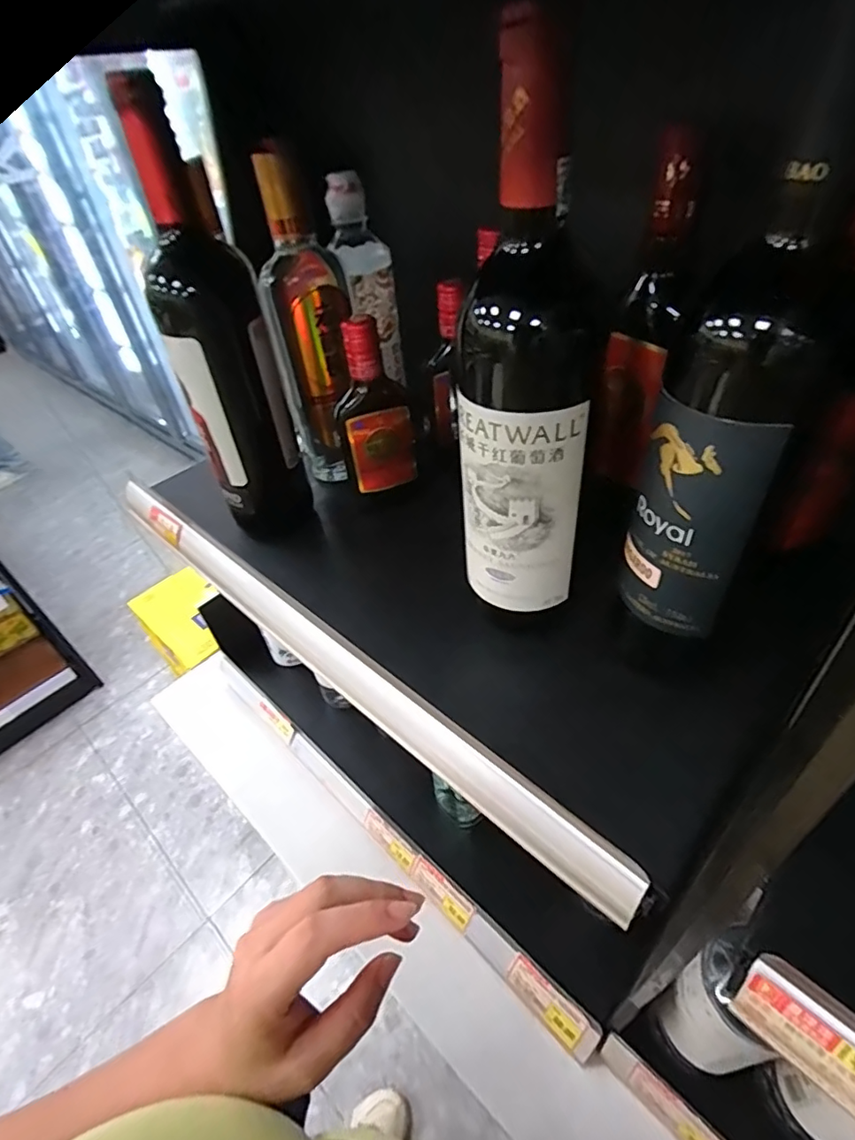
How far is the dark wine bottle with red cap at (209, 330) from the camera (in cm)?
39.4
